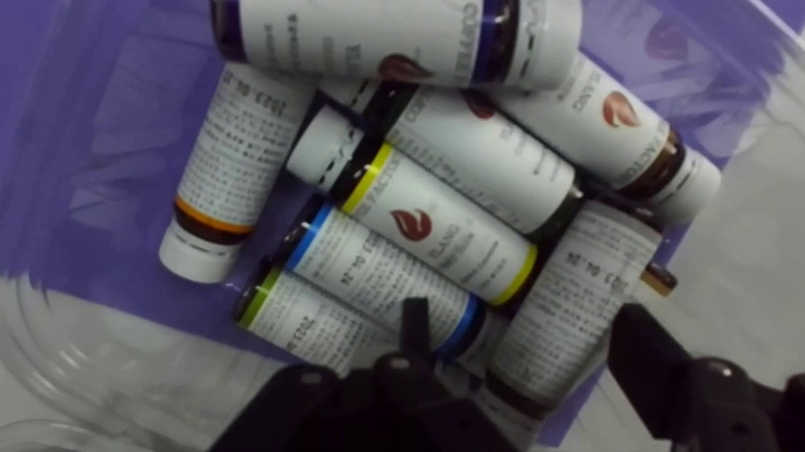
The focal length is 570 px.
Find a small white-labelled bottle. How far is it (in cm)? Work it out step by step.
Pixel: (460, 38)
Edges: (215, 38), (579, 38)
Apparent span = 579 − 215 = 364 px
Physical span ≈ 7.9 cm
Depth = focal length × physical span / apparent span = 570 × 7.9 / 364 = 12.4 cm
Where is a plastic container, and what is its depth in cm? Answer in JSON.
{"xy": [117, 339], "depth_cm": 19.4}
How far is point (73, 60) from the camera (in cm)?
16.0
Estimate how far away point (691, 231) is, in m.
0.186
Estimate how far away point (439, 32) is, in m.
0.119
